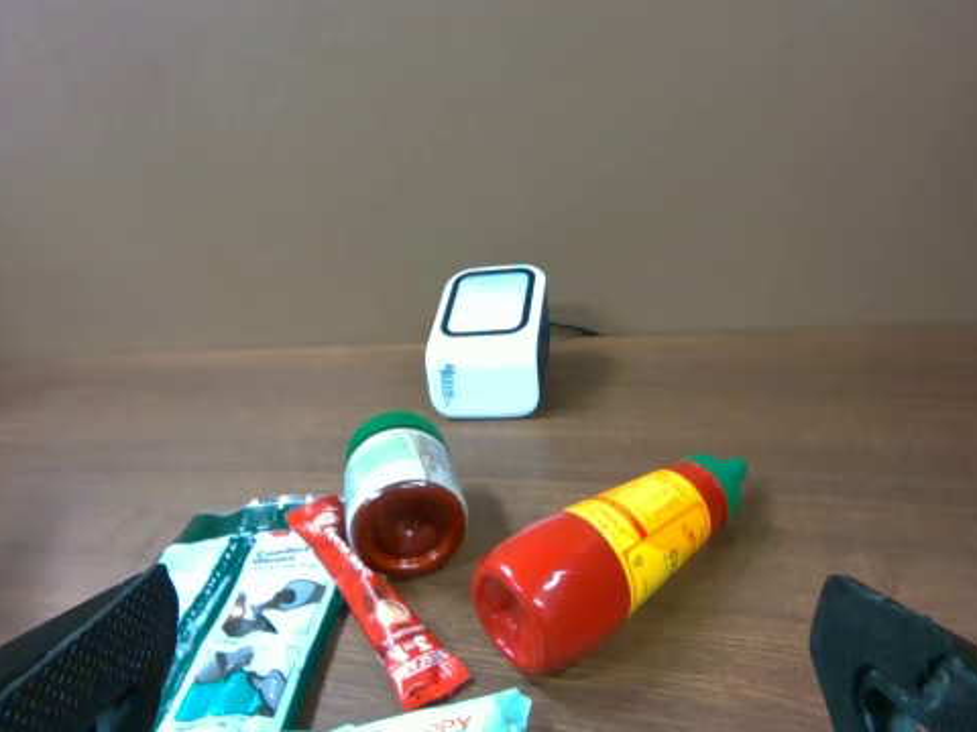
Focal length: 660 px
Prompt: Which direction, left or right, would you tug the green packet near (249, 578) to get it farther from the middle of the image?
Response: Left

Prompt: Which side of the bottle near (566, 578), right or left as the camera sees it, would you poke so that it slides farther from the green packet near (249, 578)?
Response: Left

